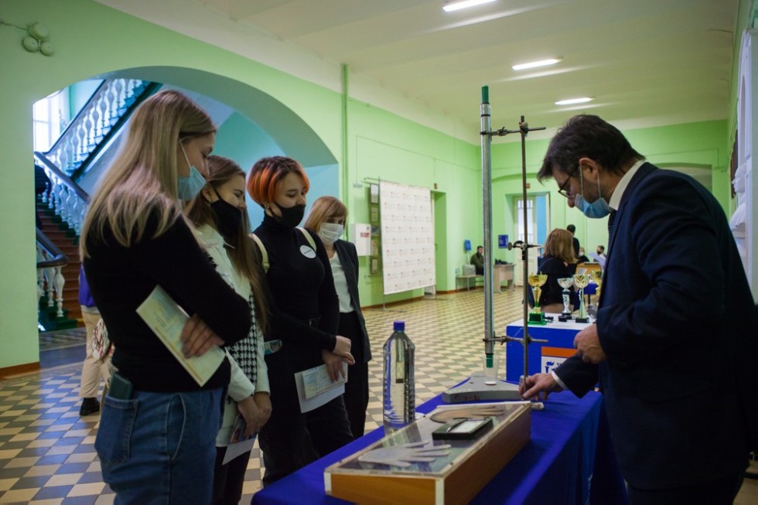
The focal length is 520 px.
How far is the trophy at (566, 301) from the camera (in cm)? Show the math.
Edges: (565, 277), (568, 320)
Real size ≈ 30.4 cm
Apparent size = √((568 - 565)² + (320 - 277)²) = 43 px
Distance = focal length · real size / apparent size = 520 · 30.4 / 43 = 367.6 cm
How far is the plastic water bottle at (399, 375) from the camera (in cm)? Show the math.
Edges: (399, 320), (399, 428)
Real size ≈ 30.2 cm
Apparent size = 428 - 320 = 108 px
Distance = focal length · real size / apparent size = 520 · 30.2 / 108 = 145.4 cm
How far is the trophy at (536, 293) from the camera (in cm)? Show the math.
Edges: (538, 274), (533, 322)
Real size ≈ 33.5 cm
Apparent size = √((538 - 533)² + (322 - 274)²) = 48 px
Distance = focal length · real size / apparent size = 520 · 33.5 / 48 = 362.9 cm
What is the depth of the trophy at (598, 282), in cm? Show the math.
Edges: (598, 270), (596, 300)
Real size ≈ 22.8 cm
Apparent size = √((598 - 596)² + (300 - 270)²) = 30 px
Distance = focal length · real size / apparent size = 520 · 22.8 / 30 = 395.2 cm
